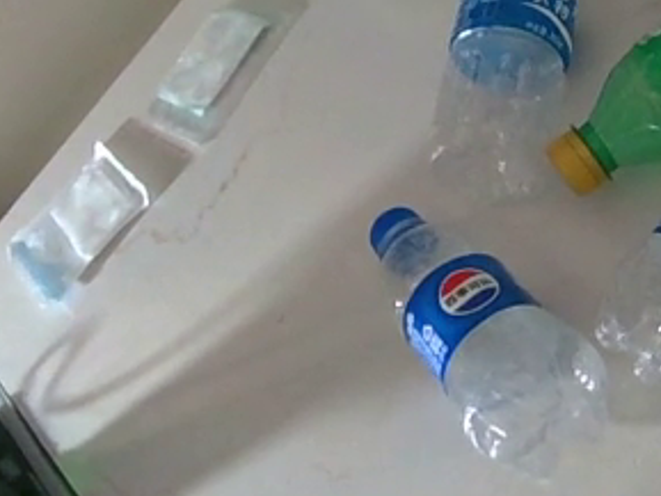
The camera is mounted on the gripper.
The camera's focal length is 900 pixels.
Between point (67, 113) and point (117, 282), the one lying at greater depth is point (67, 113).
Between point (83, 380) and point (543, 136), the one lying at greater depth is point (83, 380).
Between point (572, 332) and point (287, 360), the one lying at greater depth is point (287, 360).
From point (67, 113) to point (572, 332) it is 55.2 cm.
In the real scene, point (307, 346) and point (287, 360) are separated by 1.4 cm, point to point.
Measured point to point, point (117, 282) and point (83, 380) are 6.7 cm apart.
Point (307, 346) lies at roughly 49.9 cm from the camera.
